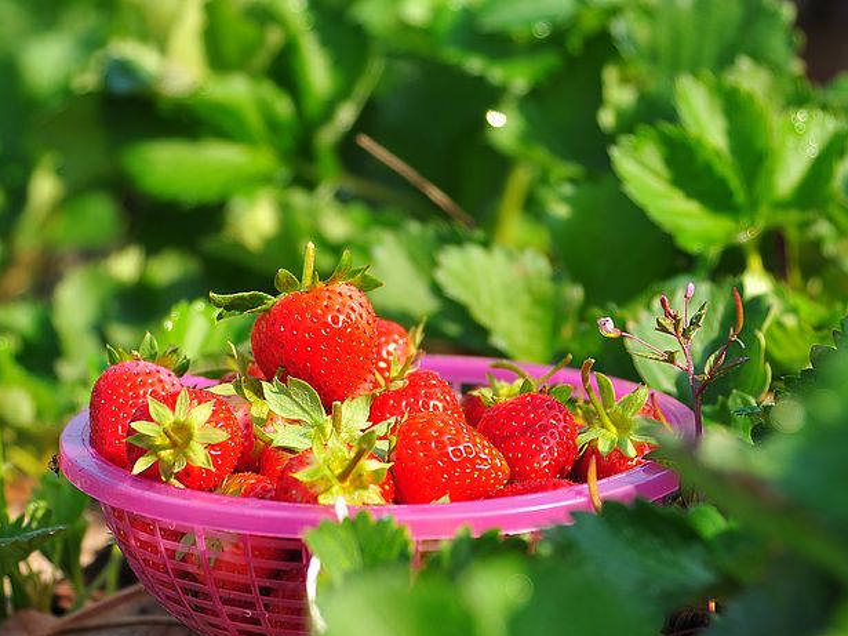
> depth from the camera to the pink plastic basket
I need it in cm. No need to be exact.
51
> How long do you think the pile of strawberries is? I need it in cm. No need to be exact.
15
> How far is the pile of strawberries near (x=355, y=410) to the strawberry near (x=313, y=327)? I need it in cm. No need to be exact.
3
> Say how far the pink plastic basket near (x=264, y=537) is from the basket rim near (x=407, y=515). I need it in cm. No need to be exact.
4
